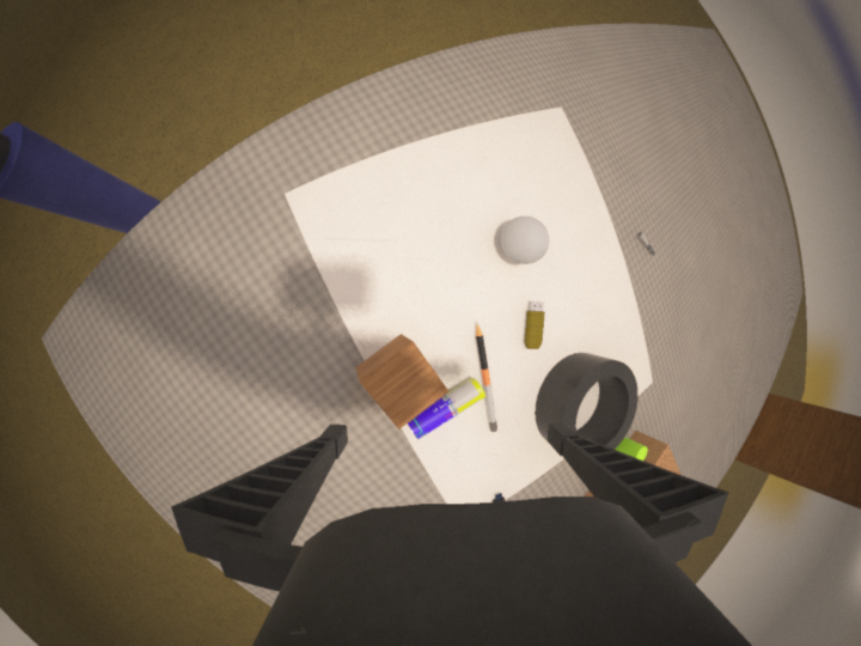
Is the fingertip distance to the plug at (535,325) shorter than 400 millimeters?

Yes

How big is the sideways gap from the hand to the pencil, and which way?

42 millimeters right

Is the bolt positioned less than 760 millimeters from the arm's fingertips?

Yes

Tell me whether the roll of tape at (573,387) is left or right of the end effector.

Right

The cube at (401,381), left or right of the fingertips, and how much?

29 millimeters left

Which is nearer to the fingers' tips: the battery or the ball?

The battery

